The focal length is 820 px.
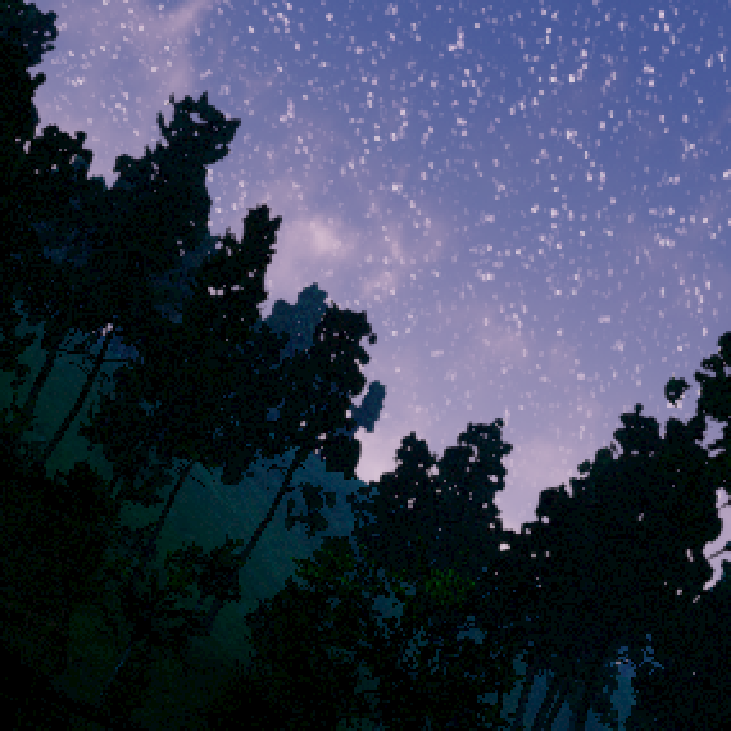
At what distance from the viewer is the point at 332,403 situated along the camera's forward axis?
73.6m

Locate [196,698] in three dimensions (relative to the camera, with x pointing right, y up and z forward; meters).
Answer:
(-10.97, -20.53, 54.73)

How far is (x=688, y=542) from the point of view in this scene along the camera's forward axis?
7321 centimetres

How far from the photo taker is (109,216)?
72960mm

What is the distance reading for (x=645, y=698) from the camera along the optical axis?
7360 cm

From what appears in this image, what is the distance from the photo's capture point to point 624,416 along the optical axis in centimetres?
8284

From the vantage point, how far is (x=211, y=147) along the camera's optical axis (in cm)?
7538

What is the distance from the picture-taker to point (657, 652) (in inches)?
2830

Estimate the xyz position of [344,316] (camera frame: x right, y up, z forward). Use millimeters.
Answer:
(-2169, 4915, 77324)

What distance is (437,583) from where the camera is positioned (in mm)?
44214

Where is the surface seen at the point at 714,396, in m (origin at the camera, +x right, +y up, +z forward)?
(27.39, -1.84, 69.81)

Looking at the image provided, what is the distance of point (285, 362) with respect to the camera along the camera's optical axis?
239 feet
